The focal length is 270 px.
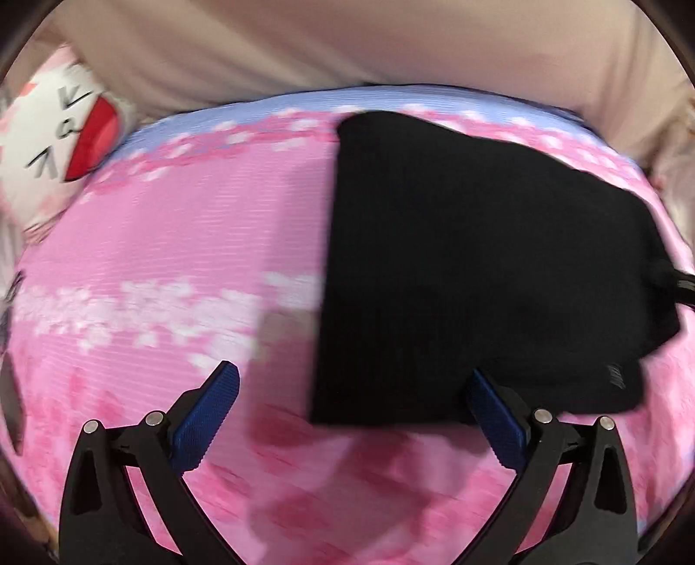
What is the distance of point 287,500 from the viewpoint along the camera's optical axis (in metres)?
0.100

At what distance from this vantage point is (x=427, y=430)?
0.117 metres

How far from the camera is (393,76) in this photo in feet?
1.090

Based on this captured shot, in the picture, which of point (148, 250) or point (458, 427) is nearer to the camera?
point (458, 427)

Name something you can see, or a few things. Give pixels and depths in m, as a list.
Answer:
- pink blossom-print blanket (174, 244): 0.196 m

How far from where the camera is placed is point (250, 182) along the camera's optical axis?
0.767 ft

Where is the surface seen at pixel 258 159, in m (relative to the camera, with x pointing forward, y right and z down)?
(0.258, -0.095, -0.133)

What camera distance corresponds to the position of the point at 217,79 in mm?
318

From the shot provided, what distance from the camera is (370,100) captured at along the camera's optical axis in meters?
0.339

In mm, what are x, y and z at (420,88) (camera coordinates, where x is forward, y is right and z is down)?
(350, 124, -324)

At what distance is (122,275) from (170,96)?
1.309 ft

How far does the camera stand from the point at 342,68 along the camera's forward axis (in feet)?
1.055

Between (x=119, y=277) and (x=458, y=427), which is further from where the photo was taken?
(x=119, y=277)

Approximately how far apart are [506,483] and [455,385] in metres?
0.075

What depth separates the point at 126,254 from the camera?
0.643 ft

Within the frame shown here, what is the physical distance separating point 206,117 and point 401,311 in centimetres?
47.5

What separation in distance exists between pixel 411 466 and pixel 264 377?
0.302 ft

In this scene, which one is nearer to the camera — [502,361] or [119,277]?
[502,361]
